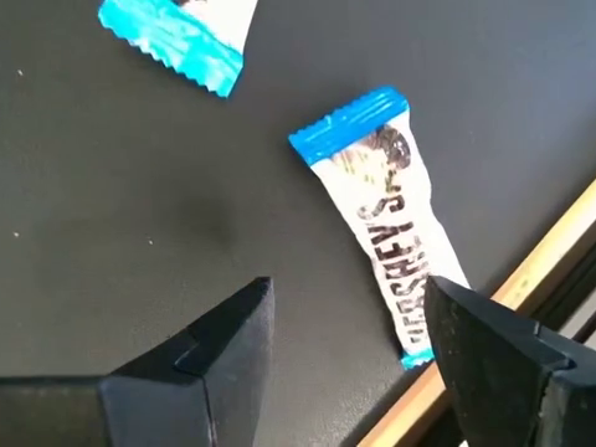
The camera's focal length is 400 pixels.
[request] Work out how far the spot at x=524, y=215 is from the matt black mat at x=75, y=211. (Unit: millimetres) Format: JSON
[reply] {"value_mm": 147}
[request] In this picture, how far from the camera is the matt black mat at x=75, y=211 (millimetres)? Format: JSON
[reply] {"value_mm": 109}
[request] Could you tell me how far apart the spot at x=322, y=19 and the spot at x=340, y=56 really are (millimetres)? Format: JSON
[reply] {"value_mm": 11}
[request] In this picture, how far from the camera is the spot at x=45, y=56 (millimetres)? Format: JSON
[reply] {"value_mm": 100}
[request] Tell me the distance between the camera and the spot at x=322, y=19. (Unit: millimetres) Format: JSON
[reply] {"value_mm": 114}
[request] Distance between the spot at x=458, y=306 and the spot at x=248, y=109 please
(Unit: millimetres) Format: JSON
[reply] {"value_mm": 76}
